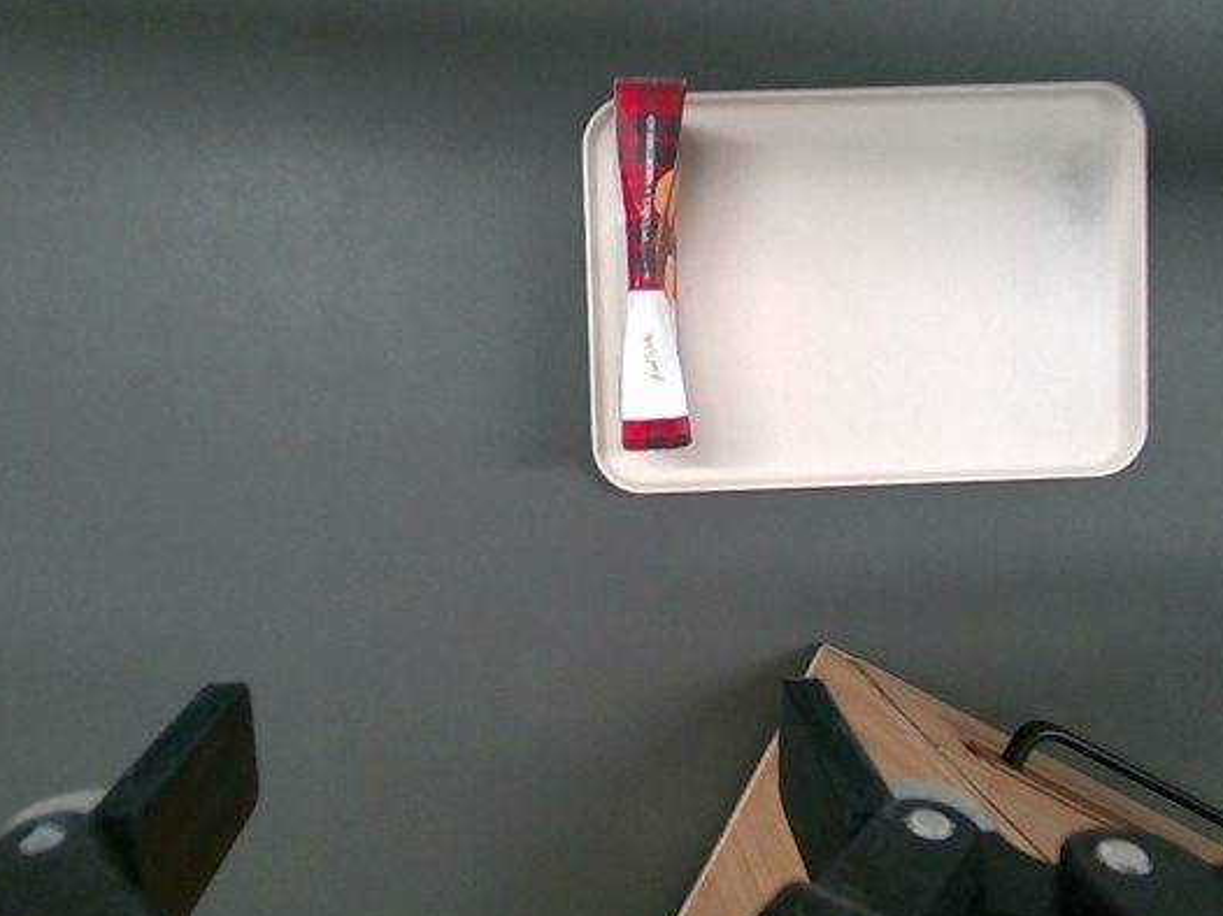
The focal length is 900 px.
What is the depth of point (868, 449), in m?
0.61
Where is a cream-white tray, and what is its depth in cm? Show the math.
Pixel: (919, 273)
Endpoints: (587, 288), (1147, 274)
Apparent size = √((1147 - 587)² + (288 - 274)²) = 560 px
True size ≈ 37.9 cm
Distance from the camera = focal length × true size / apparent size = 900 × 37.9 / 560 = 60.9 cm
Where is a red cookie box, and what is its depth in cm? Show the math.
Pixel: (652, 273)
Endpoints: (648, 79), (655, 449)
Apparent size = √((655 - 648)² + (449 - 79)²) = 370 px
True size ≈ 20.4 cm
Distance from the camera = focal length × true size / apparent size = 900 × 20.4 / 370 = 49.6 cm
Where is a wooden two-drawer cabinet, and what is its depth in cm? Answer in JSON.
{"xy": [912, 733], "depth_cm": 46.8}
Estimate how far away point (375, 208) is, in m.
0.60
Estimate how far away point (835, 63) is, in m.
0.60
